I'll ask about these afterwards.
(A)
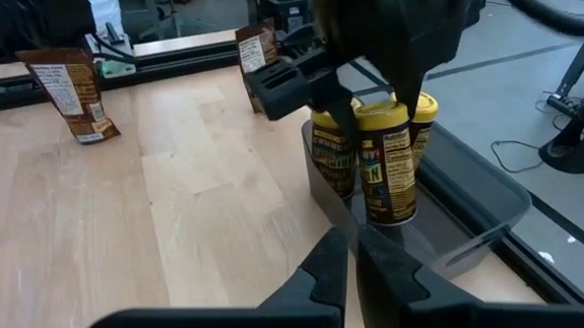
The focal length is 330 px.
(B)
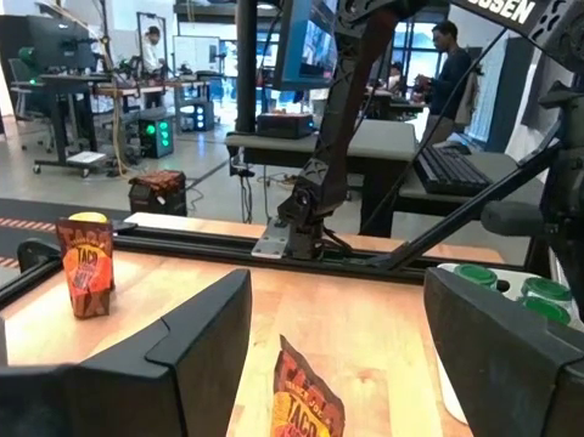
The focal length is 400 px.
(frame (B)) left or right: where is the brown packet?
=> left
